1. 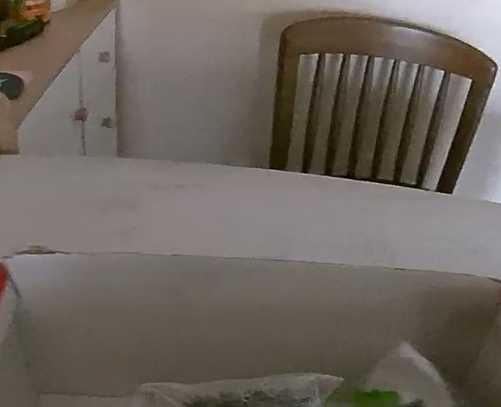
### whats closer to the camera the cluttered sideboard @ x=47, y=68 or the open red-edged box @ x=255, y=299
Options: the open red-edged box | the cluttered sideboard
the open red-edged box

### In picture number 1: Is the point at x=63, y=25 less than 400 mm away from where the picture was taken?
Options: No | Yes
No

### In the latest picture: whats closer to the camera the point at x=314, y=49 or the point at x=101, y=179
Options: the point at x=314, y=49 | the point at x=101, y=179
the point at x=101, y=179

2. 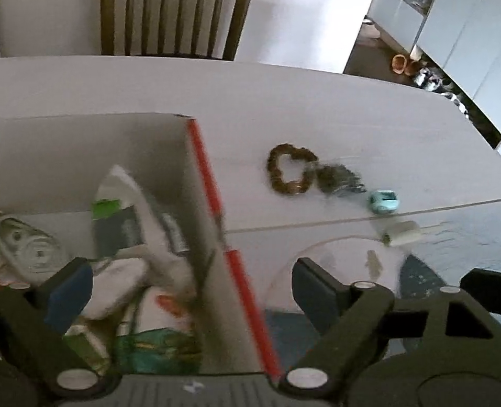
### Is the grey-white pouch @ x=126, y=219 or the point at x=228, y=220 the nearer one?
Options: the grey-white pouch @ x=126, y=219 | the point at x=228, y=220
the grey-white pouch @ x=126, y=219

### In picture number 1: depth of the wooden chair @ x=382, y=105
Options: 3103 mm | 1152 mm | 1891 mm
1152 mm

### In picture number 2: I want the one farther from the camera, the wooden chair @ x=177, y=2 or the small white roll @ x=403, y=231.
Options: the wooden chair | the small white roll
the wooden chair

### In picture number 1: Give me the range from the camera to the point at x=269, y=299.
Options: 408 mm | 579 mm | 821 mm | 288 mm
288 mm

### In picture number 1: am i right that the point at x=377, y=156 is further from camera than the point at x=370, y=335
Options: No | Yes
Yes

